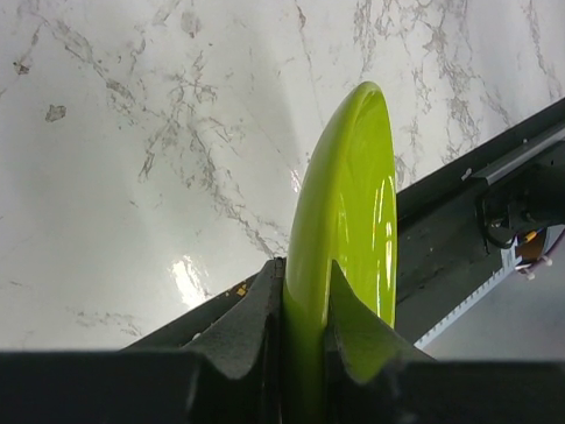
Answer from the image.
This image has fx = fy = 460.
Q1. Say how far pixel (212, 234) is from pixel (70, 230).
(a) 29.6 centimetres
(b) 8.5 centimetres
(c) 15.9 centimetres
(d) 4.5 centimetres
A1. (b)

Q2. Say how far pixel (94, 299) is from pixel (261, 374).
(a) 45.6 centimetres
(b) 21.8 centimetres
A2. (b)

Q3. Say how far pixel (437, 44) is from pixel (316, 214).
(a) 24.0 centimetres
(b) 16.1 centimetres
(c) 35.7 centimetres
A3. (c)

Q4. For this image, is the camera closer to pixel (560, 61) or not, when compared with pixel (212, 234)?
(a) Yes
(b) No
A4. (b)

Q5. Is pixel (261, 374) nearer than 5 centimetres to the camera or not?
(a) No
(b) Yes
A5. (a)

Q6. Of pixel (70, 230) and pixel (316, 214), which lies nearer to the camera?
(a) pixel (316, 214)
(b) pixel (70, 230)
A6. (a)

